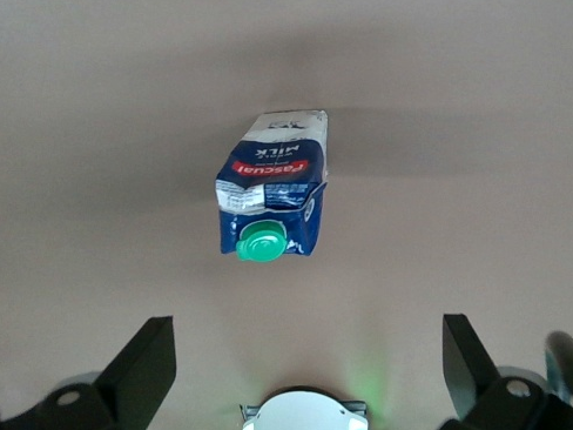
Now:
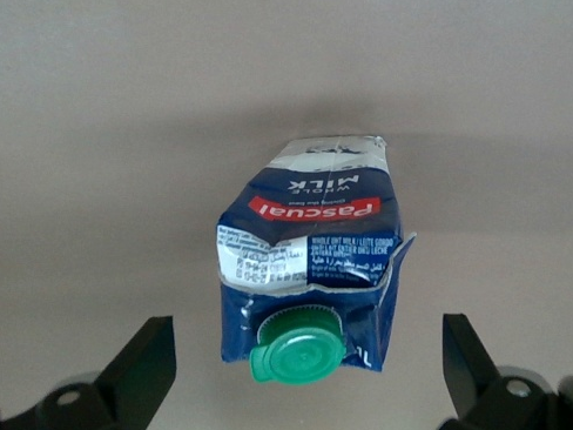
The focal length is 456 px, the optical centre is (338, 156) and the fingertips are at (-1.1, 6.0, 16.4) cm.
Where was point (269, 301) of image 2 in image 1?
[245, 218]
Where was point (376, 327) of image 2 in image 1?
[304, 230]
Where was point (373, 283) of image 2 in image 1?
[299, 207]
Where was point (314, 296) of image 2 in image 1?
[268, 215]
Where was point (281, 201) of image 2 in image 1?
[251, 163]
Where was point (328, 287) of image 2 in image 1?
[275, 209]
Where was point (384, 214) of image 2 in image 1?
[306, 170]
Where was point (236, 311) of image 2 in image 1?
[228, 224]
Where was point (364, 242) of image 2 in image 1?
[293, 186]
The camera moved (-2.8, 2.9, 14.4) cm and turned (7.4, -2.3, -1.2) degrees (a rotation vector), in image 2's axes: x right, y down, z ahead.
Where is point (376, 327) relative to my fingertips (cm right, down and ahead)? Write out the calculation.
In image 1: (304, 230)
Lens distortion: small
Without the rotation = (304, 230) rotated by (-7.4, 2.3, 1.2) degrees = (319, 291)
Disparity in x = 319 - 376 = -57 px
Pixels from centre = 319 - 338 = -19 px
Depth = (focal length * move right - pixels from centre * move ahead) / disparity = (456 * (-2.8) - (-19) * 14.4) / (-57) = (-1276.8 - (-273.6)) / (-57) = -1003.2 / (-57) = 17.6 cm
Right of the camera = (x - centre x) * depth / focal length = (376 - 338) * 17.6 / 456 = 1.5 cm
Down from the camera = (y - centre y) * depth / focal length = (327 - 156) * 17.6 / 456 = 6.6 cm
Offset = (right, down, depth) - fingertips = (1.5, 6.6, 17.6) - (-1.1, 6.0, 16.4) = (2.6, 0.6, 1.2) cm
Would the fingertips close on that exact spot? maybe
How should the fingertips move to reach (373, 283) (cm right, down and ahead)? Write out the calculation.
In image 1: (299, 207)
Lens distortion: small
Without the rotation = (299, 207) rotated by (-7.4, 2.3, 1.2) degrees = (315, 267)
Disparity in x = 315 - 373 = -58 px
Pixels from centre = 315 - 338 = -23 px
Depth = (focal length * move right - pixels from centre * move ahead) / disparity = (456 * (-2.8) - (-23) * 14.4) / (-58) = (-1276.8 - (-331.2)) / (-58) = -945.6 / (-58) = 16.3 cm
Right of the camera = (x - centre x) * depth / focal length = (373 - 338) * 16.3 / 456 = 1.3 cm
Down from the camera = (y - centre y) * depth / focal length = (283 - 156) * 16.3 / 456 = 4.5 cm
Offset = (right, down, depth) - fingertips = (1.3, 4.5, 16.3) - (-1.1, 6.0, 16.4) = (2.4, -1.5, -0.1) cm
Would the fingertips close on that exact spot? maybe
